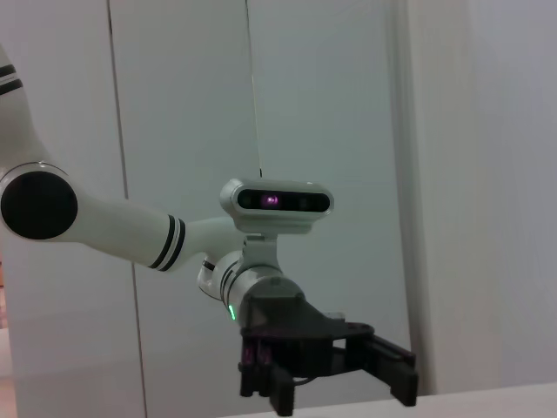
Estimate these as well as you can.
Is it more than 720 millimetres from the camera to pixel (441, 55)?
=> yes
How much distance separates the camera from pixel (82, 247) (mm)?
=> I'd estimate 1432 millimetres.
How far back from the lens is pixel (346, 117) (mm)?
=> 1471 millimetres, roughly.
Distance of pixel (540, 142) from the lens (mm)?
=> About 782 millimetres.
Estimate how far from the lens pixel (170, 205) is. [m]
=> Roughly 1.53 metres.
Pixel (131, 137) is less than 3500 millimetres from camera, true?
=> yes
